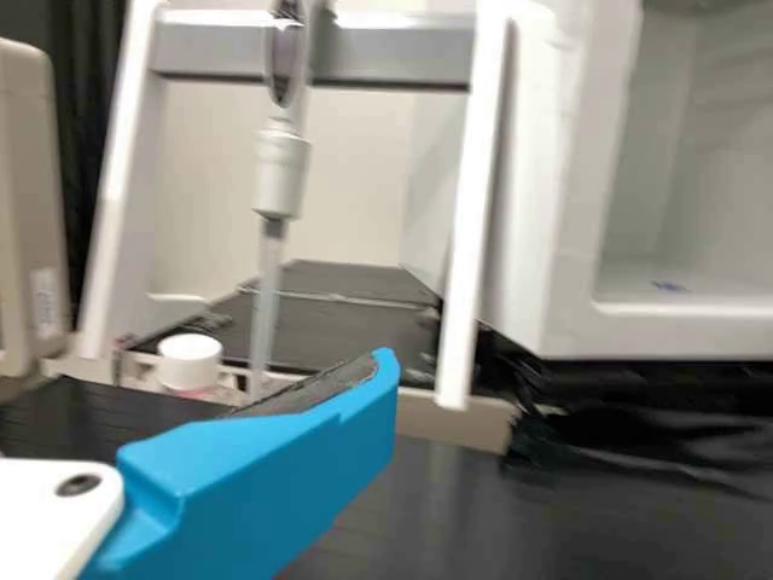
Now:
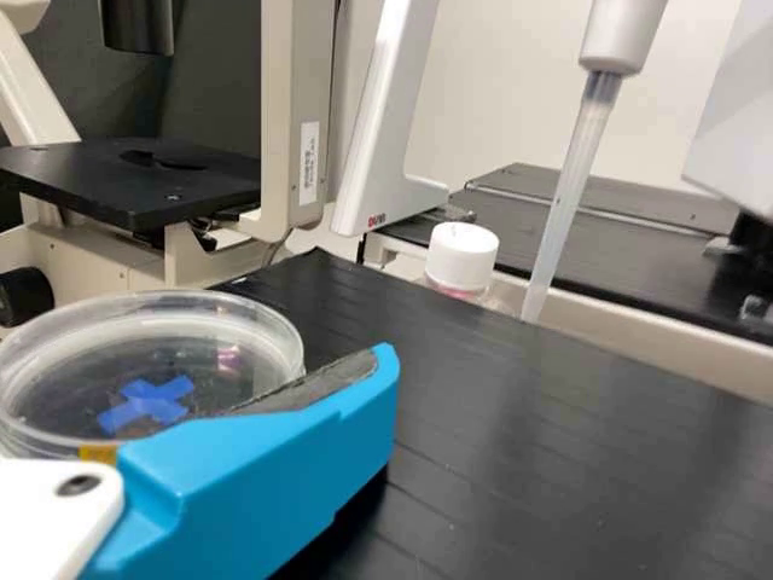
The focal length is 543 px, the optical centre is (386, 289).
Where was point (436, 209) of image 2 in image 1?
[198, 318]
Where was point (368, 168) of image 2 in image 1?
[108, 298]
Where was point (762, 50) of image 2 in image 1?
[421, 173]
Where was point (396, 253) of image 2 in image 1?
[149, 365]
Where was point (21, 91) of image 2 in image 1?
out of view
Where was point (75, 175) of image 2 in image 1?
out of view
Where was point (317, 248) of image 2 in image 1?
[62, 375]
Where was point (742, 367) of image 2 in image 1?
[415, 411]
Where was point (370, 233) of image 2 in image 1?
[123, 352]
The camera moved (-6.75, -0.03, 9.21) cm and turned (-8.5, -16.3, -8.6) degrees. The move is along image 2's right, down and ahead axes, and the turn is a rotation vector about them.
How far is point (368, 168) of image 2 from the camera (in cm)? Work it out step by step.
In image 1: (108, 298)
Lens distortion: small
Corrected for the turn = (108, 298) rotated by (8.5, 16.3, 8.6) degrees = (287, 192)
Disparity in x = 287 - 368 = -81 px
Pixels from centre = 287 - 386 = -99 px
Depth = (focal length * move right - pixels from centre * move ahead) / disparity = (543 * (-6.75) - (-99) * 9.21) / (-81) = (-3665.25 - (-911.79)) / (-81) = -2753.46 / (-81) = 34.0 cm
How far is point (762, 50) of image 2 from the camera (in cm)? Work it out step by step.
In image 1: (421, 173)
Lens distortion: small
Corrected for the turn = (421, 173) rotated by (8.5, 16.3, 8.6) degrees = (615, 94)
Disparity in x = 615 - 762 = -147 px
Pixels from centre = 615 - 386 = 229 px
Depth = (focal length * move right - pixels from centre * move ahead) / disparity = (543 * (-6.75) - 229 * 9.21) / (-147) = (-3665.25 - 2109.09) / (-147) = -5774.34 / (-147) = 39.3 cm
